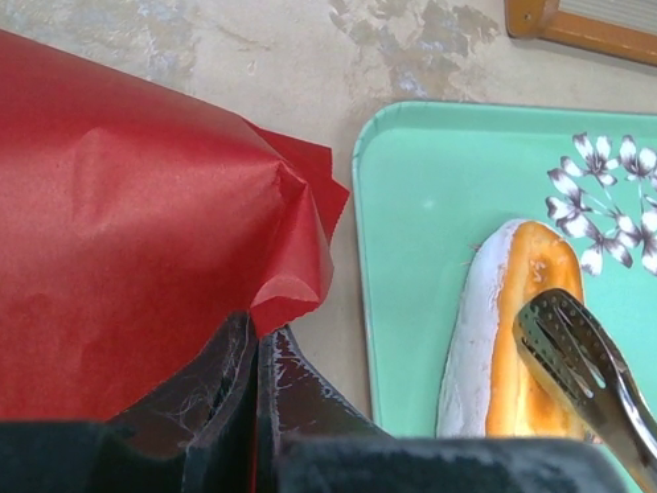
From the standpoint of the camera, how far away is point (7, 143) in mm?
242

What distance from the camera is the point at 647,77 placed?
447mm

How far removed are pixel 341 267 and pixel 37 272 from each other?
161 mm

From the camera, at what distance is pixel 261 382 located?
98mm

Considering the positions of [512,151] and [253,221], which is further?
[512,151]

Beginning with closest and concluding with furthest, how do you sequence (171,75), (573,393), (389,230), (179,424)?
(179,424) < (573,393) < (171,75) < (389,230)

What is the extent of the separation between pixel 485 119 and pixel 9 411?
316 mm

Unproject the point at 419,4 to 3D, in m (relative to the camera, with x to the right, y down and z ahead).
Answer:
(0.061, -0.163, 0.382)

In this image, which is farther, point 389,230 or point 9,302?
point 389,230

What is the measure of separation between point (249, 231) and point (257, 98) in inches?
4.01

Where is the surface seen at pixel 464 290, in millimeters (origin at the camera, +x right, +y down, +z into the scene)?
(76, 24, 327)

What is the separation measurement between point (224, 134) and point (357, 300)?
126mm

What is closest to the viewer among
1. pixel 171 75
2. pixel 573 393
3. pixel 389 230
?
pixel 573 393

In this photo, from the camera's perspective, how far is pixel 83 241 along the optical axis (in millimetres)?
251

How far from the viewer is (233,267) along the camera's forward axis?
0.268 meters

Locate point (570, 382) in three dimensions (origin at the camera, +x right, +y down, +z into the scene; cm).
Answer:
(11.7, 6.6, 28.6)

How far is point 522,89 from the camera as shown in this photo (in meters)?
0.402

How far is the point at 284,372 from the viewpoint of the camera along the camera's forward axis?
100 mm

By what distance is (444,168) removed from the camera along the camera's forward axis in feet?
1.189

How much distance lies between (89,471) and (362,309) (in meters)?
0.302

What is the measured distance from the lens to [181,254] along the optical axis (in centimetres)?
26.2

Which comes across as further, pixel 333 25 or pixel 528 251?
pixel 333 25

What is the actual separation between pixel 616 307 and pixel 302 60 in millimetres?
262
